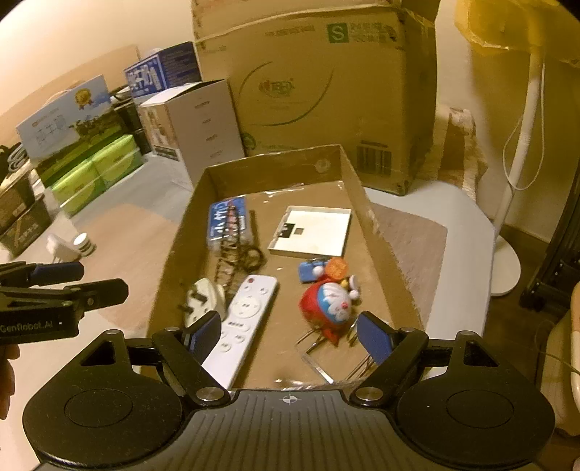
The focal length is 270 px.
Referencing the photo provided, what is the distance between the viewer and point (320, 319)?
0.725 ft

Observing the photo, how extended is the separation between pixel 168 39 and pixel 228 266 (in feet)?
5.42

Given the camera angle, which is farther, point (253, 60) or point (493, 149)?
point (493, 149)

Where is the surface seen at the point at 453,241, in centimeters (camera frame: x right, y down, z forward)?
(21.1, -1.3, 30.0)

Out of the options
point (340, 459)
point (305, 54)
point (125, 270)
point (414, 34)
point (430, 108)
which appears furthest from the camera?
point (430, 108)

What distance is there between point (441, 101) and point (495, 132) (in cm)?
21.6

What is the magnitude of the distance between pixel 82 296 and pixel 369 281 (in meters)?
0.26

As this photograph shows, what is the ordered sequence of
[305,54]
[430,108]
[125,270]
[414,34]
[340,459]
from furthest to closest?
[430,108] > [125,270] > [305,54] > [414,34] > [340,459]

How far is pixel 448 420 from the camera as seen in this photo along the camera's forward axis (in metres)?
0.04

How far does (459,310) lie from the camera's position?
0.24 m

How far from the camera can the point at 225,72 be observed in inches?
15.92

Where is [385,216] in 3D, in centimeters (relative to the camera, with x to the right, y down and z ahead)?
(13.1, -4.7, 34.9)

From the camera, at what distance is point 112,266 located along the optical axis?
1.187ft

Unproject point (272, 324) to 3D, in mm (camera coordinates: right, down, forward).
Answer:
(-16, 72, 261)

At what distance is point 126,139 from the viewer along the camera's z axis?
1.880 ft

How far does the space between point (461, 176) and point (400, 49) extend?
25.4cm

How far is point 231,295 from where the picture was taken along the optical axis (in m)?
0.28

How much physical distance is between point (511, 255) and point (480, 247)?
2.355 ft

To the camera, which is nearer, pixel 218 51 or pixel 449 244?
pixel 449 244

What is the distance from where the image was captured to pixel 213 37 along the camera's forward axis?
1.177ft

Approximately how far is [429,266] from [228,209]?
0.862 ft

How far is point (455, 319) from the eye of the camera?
0.23 metres

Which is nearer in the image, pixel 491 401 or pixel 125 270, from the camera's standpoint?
pixel 491 401
